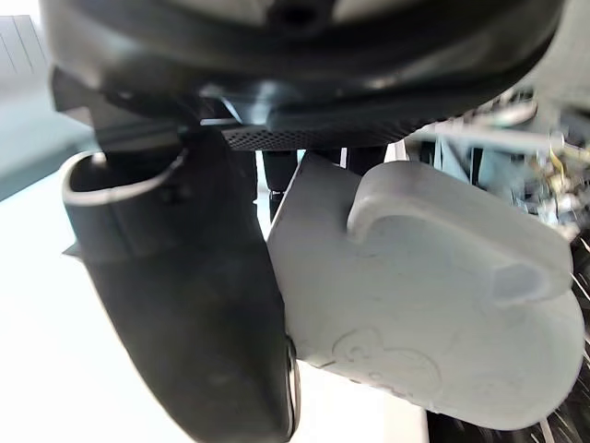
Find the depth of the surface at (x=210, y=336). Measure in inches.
Approx. 2.4 inches.
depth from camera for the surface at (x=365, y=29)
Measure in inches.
Approx. 1.5 inches.
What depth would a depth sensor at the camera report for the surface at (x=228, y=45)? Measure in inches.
Approx. 1.6 inches.
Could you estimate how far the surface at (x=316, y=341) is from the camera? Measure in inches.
Approx. 3.0 inches.
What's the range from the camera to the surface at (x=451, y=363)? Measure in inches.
Approx. 3.1 inches.
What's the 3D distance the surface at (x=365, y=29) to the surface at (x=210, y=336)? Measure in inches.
Approx. 2.5 inches.
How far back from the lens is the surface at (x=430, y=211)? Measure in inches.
Approx. 2.7 inches.
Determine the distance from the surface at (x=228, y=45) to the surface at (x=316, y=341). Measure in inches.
Approx. 2.7 inches.
